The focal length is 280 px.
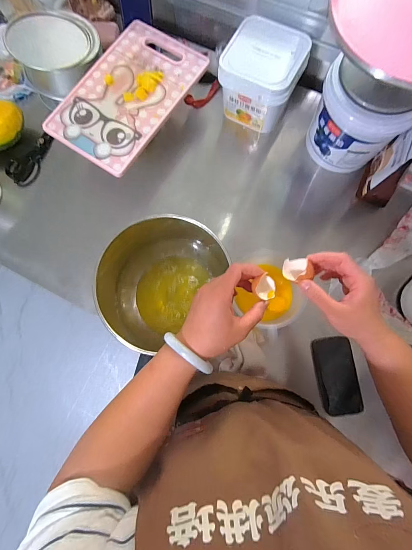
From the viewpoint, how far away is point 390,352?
0.358m

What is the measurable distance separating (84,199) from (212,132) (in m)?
0.421

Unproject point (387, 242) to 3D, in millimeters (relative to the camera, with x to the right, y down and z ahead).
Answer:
(422, -75, 649)

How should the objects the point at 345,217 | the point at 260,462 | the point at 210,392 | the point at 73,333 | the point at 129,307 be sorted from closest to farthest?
the point at 260,462 → the point at 210,392 → the point at 129,307 → the point at 345,217 → the point at 73,333

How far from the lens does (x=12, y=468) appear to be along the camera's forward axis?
125.7 cm

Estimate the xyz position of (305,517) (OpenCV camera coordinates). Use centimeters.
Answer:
(7.9, 19.1, 22.1)

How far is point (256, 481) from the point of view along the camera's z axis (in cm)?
27.1

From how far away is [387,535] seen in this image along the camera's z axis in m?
0.209

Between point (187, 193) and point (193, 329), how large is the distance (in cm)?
42.7

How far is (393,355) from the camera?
358 mm

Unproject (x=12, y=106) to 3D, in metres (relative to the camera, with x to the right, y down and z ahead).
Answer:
(-0.470, -0.409, 0.677)

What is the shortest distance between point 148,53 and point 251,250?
1.748ft

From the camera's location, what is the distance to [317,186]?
796mm

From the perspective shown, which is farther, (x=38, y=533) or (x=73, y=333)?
(x=73, y=333)

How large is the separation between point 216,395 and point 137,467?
0.180 metres

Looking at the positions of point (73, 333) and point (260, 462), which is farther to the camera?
point (73, 333)

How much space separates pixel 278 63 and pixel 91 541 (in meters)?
0.834

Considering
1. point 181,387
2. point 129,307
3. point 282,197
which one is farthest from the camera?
point 282,197

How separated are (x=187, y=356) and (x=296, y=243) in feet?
2.097

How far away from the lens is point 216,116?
2.654ft

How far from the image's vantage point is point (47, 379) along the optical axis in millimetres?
1299

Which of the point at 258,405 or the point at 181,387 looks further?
the point at 258,405

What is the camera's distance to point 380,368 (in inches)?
14.30
